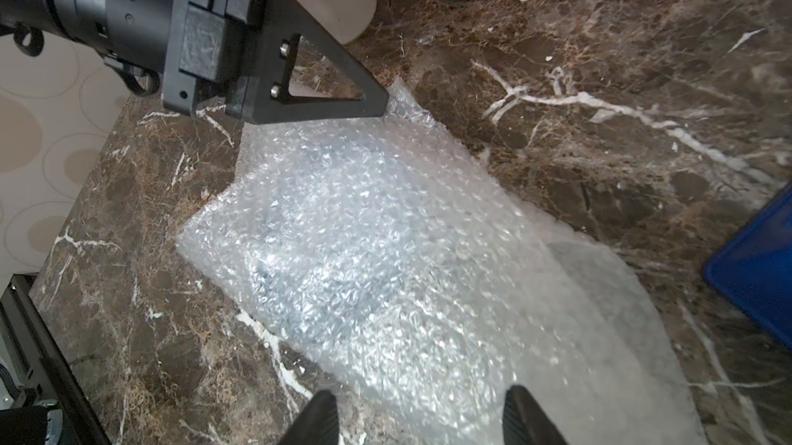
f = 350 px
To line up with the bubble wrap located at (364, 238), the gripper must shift left.
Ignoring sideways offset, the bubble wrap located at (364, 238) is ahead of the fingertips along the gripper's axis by 88 mm.
